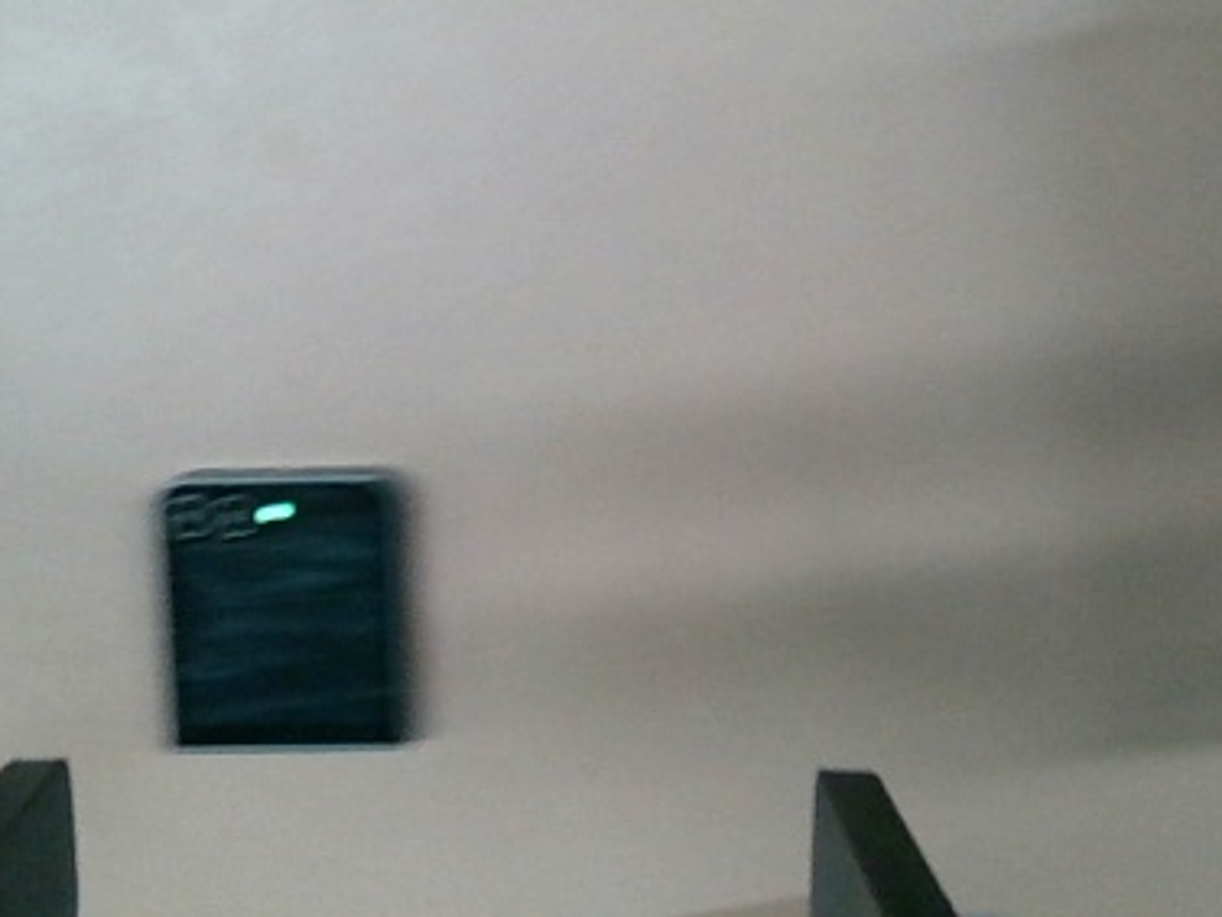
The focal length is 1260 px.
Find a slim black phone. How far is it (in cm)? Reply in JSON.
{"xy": [287, 557], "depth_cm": 38.2}
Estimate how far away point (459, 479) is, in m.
0.378
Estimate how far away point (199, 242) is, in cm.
37.3
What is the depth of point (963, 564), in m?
0.377
